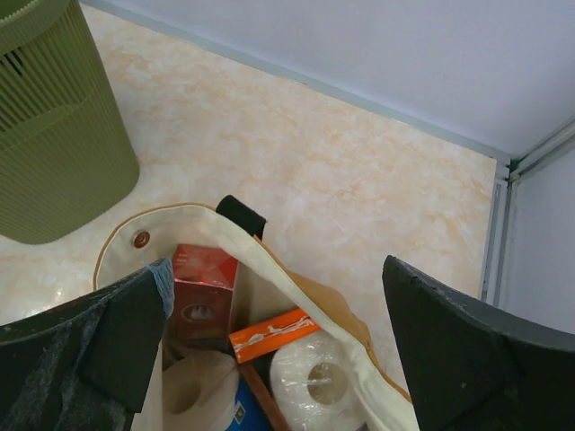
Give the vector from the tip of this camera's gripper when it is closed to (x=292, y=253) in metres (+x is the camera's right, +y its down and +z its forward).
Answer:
(0.011, 0.030, 0.358)

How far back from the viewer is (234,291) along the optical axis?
0.945 ft

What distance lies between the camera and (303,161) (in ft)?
1.867

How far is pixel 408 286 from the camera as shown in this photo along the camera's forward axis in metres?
0.121

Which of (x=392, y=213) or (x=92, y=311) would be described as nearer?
(x=92, y=311)

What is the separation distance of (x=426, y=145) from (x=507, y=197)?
17.0 centimetres

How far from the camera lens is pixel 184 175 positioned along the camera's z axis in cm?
53.4

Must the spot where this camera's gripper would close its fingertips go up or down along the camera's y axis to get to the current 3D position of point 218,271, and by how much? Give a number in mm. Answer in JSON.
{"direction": "down", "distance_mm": 24}

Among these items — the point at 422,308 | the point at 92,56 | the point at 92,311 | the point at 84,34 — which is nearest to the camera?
the point at 92,311

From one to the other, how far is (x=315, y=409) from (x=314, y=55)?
0.545m

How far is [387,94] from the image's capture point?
2.055 feet

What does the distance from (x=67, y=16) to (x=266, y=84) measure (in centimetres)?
38.3

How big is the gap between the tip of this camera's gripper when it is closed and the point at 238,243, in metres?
0.104

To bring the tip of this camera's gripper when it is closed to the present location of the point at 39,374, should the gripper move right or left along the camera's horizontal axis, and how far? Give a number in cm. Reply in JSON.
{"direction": "left", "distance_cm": 4.3}

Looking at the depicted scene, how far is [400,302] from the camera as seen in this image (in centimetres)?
12.9

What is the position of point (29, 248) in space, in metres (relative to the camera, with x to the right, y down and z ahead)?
(-0.346, 0.040, 0.466)

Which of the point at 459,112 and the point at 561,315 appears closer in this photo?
the point at 561,315

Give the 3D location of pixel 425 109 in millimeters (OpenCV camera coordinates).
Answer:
(245, -195, 623)

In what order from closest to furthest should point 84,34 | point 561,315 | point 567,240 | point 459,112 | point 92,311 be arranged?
point 92,311
point 84,34
point 561,315
point 567,240
point 459,112

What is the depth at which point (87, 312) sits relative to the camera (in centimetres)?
8.5

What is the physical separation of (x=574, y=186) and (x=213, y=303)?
541mm

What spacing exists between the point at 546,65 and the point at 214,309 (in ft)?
1.806

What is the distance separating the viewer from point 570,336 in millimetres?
74

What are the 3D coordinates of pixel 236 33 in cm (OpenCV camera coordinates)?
(-9.1, -33.2, 62.7)

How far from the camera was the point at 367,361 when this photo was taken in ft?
0.675

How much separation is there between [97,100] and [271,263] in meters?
0.261

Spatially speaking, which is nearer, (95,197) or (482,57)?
(95,197)
